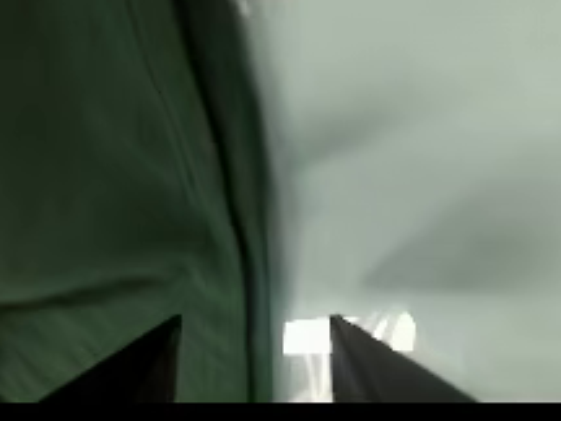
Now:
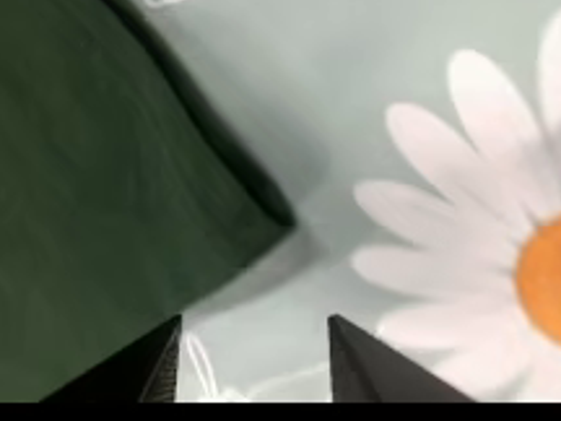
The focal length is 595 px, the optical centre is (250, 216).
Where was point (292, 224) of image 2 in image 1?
moved
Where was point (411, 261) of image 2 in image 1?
out of view
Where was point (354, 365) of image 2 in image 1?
on the gripper
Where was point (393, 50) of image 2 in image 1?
out of view
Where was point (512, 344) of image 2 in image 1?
out of view
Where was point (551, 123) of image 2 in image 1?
out of view
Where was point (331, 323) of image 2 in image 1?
on the gripper
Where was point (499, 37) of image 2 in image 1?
out of view
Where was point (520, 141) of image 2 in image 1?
out of view
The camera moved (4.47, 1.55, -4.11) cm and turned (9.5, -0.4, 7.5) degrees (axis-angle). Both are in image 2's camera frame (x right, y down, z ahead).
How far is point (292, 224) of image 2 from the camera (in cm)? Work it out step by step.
In image 1: it moved, so can't triangulate
Depth ≈ 18.3 cm
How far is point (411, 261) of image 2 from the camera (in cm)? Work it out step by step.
In image 1: out of view, so can't triangulate
Depth ≈ 16.9 cm
